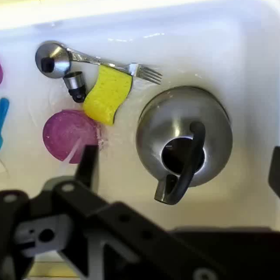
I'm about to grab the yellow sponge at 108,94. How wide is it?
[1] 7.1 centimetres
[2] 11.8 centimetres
1
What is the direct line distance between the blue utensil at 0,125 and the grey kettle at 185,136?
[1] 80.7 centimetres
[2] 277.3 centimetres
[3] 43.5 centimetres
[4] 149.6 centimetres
3
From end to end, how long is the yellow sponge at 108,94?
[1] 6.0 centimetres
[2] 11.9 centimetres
2
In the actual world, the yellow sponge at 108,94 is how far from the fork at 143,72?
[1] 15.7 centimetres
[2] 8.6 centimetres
2
